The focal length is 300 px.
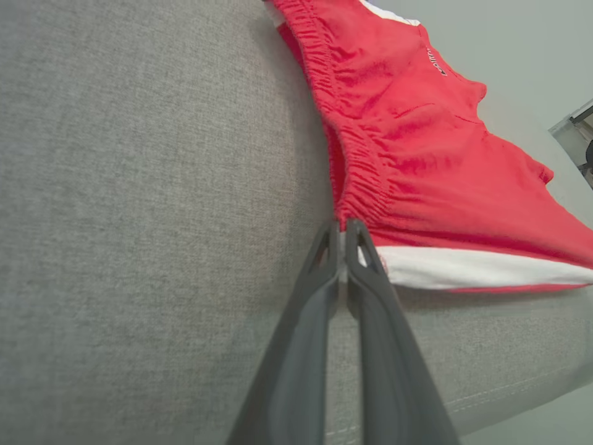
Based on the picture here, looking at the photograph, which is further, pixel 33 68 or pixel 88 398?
pixel 33 68

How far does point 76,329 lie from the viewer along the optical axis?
0.104 m

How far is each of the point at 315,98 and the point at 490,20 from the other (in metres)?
0.866

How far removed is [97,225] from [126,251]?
1.3cm

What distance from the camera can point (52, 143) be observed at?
119 mm

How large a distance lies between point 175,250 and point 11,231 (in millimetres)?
50

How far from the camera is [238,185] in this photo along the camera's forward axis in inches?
5.67

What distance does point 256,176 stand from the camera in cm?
15.0

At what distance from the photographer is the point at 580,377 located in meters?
0.217

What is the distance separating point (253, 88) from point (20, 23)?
102 mm

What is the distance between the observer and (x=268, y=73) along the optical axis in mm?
183

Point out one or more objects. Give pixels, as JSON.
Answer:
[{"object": "elastic waistband", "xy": [357, 180]}]

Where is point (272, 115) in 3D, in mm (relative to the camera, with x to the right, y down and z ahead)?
(-13, -60, 169)

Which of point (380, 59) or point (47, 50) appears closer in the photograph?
point (47, 50)

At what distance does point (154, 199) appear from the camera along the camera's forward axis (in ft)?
0.417

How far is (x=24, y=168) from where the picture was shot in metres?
0.113

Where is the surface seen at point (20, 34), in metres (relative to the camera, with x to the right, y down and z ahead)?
(-0.115, -0.078, 0.129)

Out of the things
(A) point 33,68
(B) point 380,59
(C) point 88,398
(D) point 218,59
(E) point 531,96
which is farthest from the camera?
(E) point 531,96
